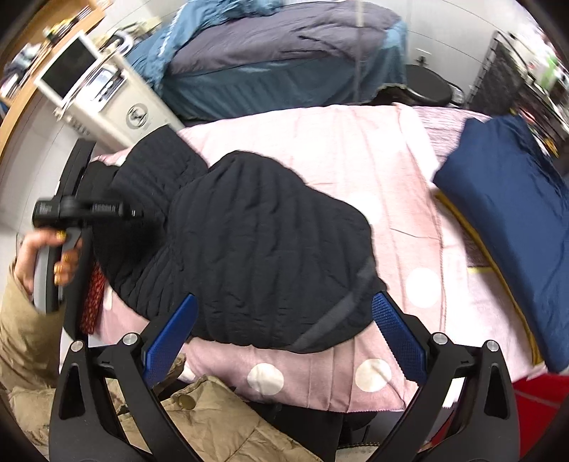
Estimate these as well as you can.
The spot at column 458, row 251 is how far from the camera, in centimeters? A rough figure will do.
About 33 cm
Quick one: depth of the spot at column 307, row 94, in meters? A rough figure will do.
About 0.84 m
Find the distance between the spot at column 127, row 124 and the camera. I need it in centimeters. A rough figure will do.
About 87 cm
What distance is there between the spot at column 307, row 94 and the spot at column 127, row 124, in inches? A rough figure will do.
About 38 in
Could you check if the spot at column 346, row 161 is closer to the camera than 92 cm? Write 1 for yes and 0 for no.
1
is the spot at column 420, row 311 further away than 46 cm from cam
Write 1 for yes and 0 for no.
0
